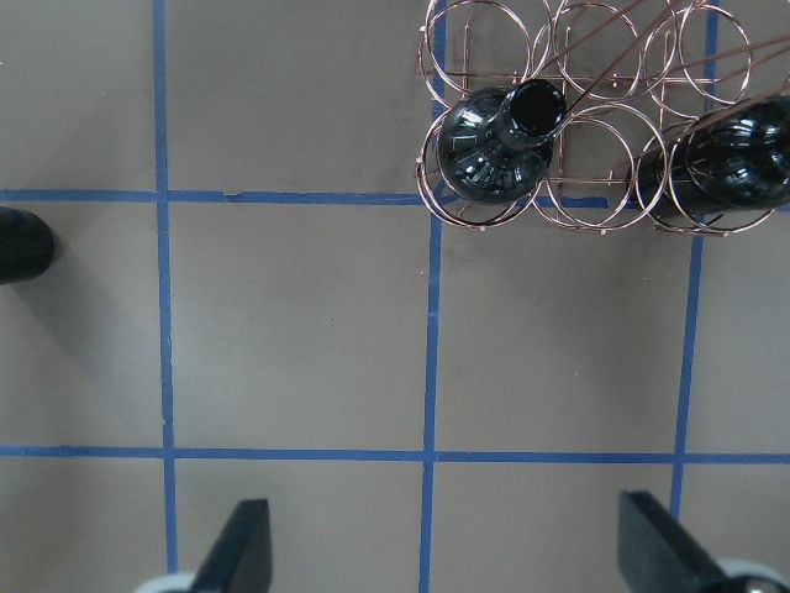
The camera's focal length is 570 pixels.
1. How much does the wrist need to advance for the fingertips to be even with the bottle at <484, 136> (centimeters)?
About 18.0 centimeters, forward only.
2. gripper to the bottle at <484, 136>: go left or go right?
Right, judging by the image.
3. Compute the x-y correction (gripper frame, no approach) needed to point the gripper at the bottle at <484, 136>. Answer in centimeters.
Shift 3.7 centimeters right and 13.4 centimeters up.
